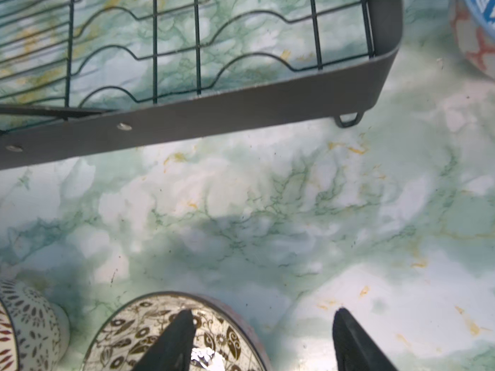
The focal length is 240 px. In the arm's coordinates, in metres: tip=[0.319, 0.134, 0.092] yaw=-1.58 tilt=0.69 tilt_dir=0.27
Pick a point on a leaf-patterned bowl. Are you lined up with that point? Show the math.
Leaf-patterned bowl: pixel (124, 332)
Where the gripper would land if lowered vertically: (281, 285)
Gap right in the image ≈ -0.093 m
Gap up in the image ≈ -0.023 m
Image right, in the arm's axes = (cos(yaw), sin(yaw)) = (cos(-1.58), sin(-1.58)) = (-0.009, -1.000)
Image up, in the arm's axes = (-sin(yaw), cos(yaw)) = (1.000, -0.009)
Move = gap right × image right + gap up × image up = -0.093 × (-0.009, -1.000) + (-0.023) × (1.000, -0.009) = (-0.022, 0.093) m
Target = tip + move = (0.319, 0.134) + (-0.022, 0.093) = (0.297, 0.227) m
Distance to move = √((-0.022)² + 0.093²) = 0.096 m
Lined up (within 0.02 m)? 0.096 ≥ 0.02, so no
